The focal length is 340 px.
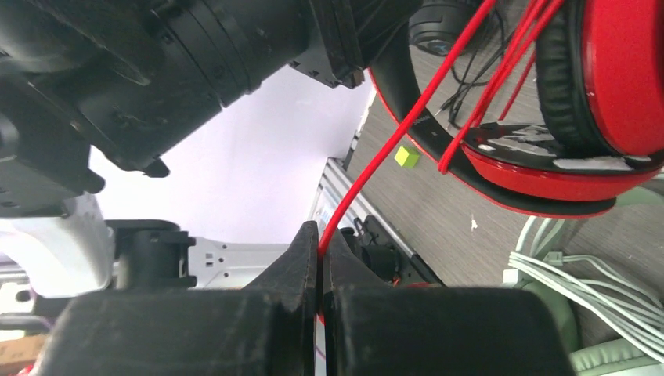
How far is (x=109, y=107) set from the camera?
0.136 meters

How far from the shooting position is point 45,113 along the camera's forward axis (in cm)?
13.9

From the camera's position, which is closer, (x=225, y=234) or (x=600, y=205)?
(x=600, y=205)

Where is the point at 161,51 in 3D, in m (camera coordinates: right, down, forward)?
(-0.064, -0.054, 0.129)

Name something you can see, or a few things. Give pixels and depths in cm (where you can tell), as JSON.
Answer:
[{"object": "red cable", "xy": [390, 146]}, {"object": "red ear cup", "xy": [619, 70], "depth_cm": 12.6}]

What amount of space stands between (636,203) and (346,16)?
0.313m

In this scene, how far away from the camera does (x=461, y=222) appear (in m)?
0.470

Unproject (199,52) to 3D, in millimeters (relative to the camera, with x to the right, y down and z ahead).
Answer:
(-55, -60, 145)

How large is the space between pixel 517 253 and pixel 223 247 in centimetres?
35.9

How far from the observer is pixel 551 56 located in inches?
5.51

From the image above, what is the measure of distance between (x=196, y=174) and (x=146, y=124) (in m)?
0.583

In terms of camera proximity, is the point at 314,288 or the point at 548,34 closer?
the point at 314,288

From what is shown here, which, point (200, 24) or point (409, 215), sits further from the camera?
point (409, 215)

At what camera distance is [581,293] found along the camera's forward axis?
0.286 m

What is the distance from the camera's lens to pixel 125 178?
0.645m

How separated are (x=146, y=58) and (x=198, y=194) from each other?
63.7 centimetres

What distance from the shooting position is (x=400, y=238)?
0.572 meters

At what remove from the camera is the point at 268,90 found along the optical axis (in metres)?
0.660
